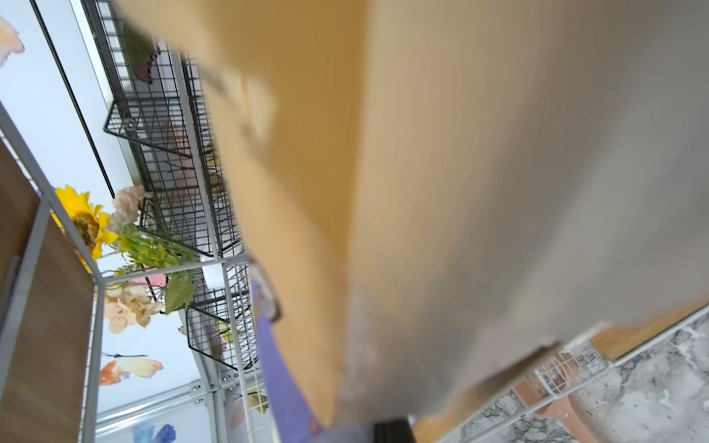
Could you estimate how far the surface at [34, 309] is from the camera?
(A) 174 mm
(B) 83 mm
A

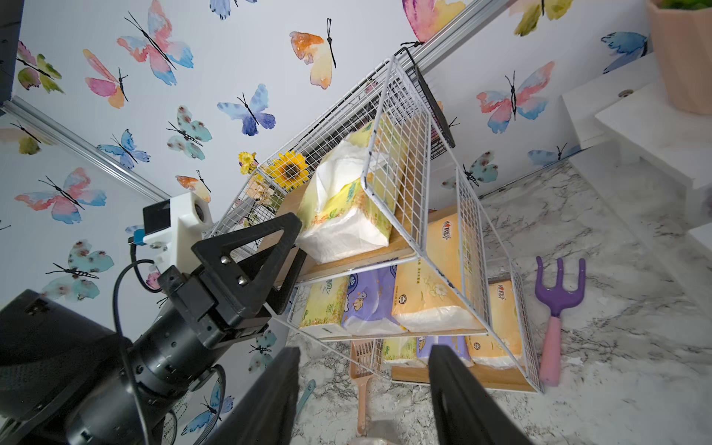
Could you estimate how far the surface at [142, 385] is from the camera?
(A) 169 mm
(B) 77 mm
A

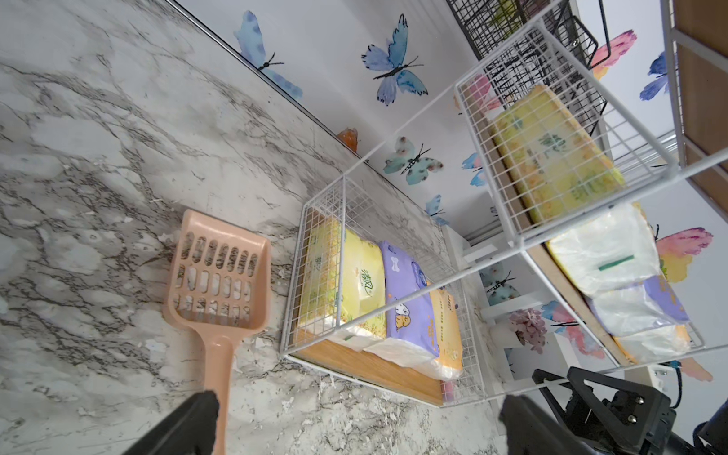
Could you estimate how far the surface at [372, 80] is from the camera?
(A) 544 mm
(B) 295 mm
A

